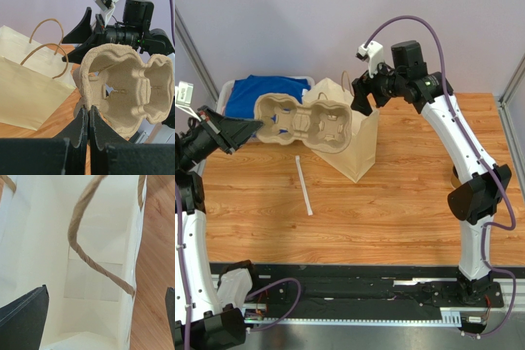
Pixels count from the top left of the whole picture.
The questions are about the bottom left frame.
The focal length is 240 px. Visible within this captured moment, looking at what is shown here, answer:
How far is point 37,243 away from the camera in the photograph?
0.844 feet

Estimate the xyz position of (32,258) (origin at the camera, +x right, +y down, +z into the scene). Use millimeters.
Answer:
(-56, -4, 249)

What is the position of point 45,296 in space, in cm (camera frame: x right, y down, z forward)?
(-2.5, 2.1, 14.6)

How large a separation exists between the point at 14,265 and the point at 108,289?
25.5 cm

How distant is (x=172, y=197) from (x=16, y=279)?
1.208 feet

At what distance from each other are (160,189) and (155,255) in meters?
0.136

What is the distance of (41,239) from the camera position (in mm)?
269

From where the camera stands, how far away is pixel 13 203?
0.663 feet

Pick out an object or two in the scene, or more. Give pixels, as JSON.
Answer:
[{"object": "paper bag", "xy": [45, 245]}]

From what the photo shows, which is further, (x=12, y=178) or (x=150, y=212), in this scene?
(x=150, y=212)

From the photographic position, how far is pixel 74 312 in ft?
1.438

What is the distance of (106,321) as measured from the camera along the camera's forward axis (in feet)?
1.407

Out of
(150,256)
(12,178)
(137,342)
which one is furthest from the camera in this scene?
(150,256)

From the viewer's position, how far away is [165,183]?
471 millimetres

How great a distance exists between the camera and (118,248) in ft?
1.469

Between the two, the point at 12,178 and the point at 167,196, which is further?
the point at 167,196

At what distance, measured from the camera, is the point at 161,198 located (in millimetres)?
466

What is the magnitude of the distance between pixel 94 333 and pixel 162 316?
12.8cm
